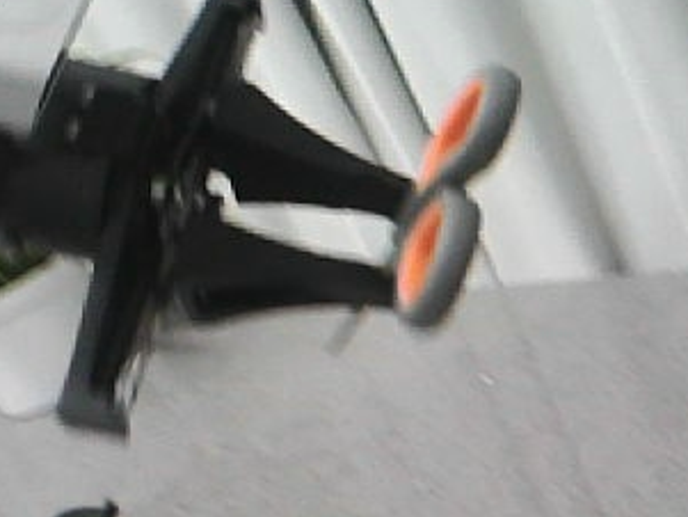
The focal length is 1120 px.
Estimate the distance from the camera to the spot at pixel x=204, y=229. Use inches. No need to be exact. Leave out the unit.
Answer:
15
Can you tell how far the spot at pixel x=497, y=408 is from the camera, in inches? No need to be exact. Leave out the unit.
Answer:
30
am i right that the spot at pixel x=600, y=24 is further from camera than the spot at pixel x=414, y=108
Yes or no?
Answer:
no
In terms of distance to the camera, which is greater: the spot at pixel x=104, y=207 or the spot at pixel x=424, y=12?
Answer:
spot at pixel x=424, y=12
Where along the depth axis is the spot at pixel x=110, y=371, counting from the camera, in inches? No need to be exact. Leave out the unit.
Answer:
13
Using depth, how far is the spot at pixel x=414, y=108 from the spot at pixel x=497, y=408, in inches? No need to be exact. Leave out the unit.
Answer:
11
